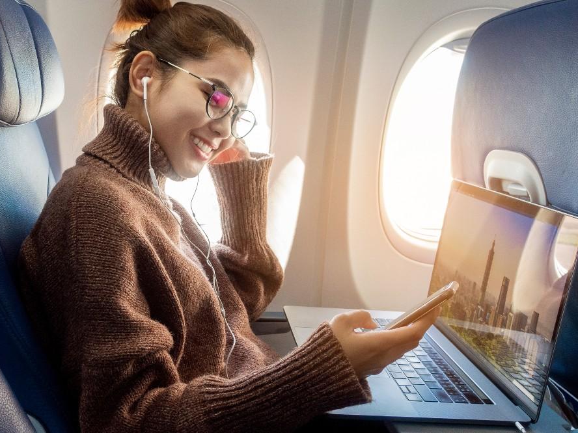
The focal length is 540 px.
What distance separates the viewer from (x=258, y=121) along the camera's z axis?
1815mm

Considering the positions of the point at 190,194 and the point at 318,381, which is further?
the point at 190,194

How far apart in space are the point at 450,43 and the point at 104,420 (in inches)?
62.9

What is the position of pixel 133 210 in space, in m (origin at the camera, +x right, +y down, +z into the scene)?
(-0.28, -0.01, 0.97)

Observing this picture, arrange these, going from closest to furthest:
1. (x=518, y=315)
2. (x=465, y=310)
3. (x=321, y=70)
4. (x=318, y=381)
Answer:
(x=318, y=381), (x=518, y=315), (x=465, y=310), (x=321, y=70)

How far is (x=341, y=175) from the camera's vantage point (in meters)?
1.92

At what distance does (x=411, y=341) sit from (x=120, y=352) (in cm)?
48

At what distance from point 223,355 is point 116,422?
0.32 meters

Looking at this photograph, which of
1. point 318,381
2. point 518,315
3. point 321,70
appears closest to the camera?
point 318,381

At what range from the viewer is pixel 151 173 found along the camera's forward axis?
3.65ft

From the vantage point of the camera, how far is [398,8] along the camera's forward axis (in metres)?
1.74

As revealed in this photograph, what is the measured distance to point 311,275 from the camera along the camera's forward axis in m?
2.03

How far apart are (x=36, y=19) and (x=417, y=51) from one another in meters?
1.19

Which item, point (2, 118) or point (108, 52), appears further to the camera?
point (108, 52)

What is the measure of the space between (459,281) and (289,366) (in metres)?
0.56

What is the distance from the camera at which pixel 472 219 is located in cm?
125

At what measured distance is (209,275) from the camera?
4.47 feet

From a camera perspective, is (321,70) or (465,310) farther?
(321,70)

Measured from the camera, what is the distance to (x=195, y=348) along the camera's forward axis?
3.57 ft

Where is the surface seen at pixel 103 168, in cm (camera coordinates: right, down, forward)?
(-37, -10, 105)

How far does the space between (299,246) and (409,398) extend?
1.00 metres

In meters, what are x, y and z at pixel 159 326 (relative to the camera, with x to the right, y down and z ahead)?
(-0.22, 0.19, 0.90)

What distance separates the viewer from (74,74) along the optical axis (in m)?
1.65
